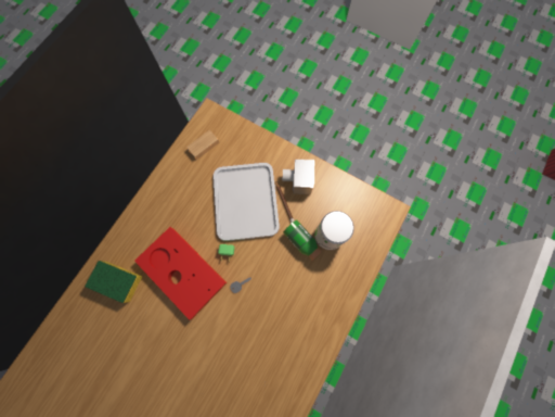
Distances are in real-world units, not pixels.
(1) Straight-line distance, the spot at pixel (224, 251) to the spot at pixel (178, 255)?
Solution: 111 millimeters
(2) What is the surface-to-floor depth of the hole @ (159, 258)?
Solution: 11 millimeters
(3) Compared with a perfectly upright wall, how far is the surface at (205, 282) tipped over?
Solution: 89°
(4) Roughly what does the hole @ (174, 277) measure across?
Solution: 33 millimeters
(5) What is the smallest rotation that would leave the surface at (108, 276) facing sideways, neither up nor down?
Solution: 90°
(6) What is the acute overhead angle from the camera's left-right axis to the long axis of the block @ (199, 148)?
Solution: 41°
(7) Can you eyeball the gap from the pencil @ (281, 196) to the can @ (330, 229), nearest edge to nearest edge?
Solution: 55 millimeters
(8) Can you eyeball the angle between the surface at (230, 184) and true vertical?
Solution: 90°
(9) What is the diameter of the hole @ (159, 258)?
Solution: 50 millimeters
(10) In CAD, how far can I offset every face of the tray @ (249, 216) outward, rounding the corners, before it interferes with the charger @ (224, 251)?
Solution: 12 millimeters
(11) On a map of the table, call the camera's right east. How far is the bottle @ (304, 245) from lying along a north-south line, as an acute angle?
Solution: 41°
